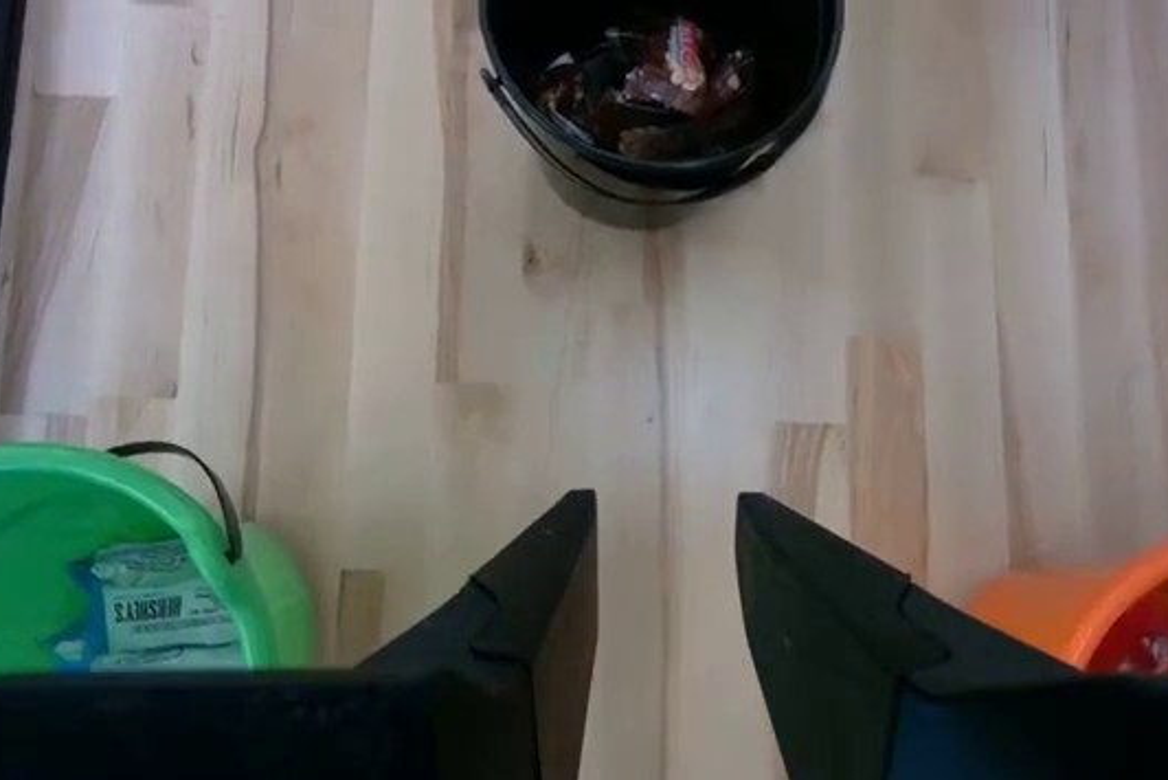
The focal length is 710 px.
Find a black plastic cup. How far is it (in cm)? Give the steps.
Pixel: (626, 192)
Endpoints: (503, 112), (815, 112)
Size in the image = 815 - 503 = 312 px
Real size: about 12.3 cm
Distance = focal length * real size / size in the image = 710 * 12.3 / 312 = 28.0 cm
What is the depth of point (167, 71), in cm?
38.2
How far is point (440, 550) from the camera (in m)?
0.36
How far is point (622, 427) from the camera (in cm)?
37.5
